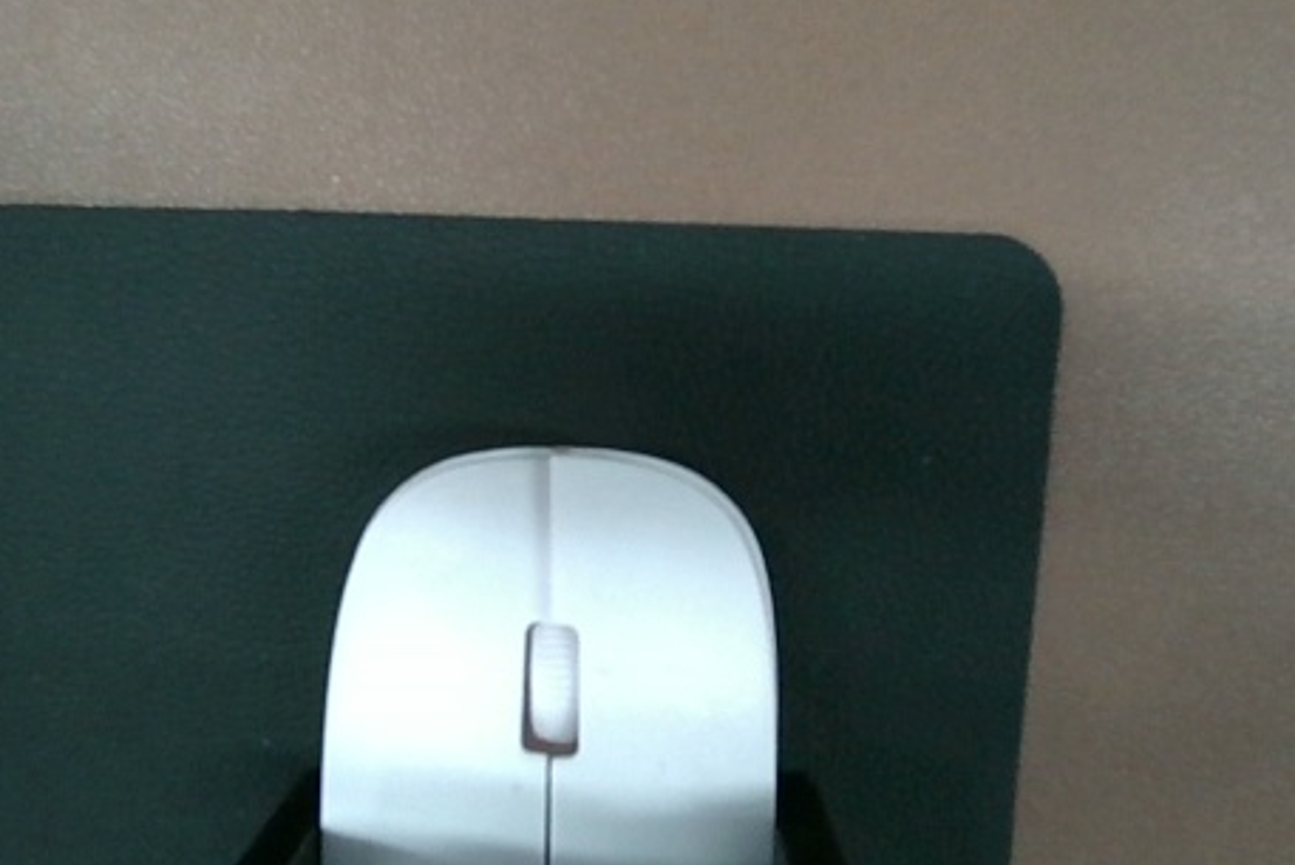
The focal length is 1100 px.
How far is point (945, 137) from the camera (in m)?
0.15
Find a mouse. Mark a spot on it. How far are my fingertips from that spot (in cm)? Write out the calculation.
Where the fingertips would meet: pixel (555, 864), depth ≈ 16.4 cm
Mouse: pixel (548, 764), depth ≈ 13.1 cm
Forward = object depth - fingertip depth = 13.1 - 16.4 = -3.3 cm
Right of the fingertips ≈ 0.1 cm
Down from the fingertips ≈ -2.5 cm
Total distance = √(forward² + right² + down²) = √((-3.3)² + 0.1² + (-2.5)²) = 4.1 cm
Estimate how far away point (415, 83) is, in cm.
15.3
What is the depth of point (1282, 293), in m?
0.16
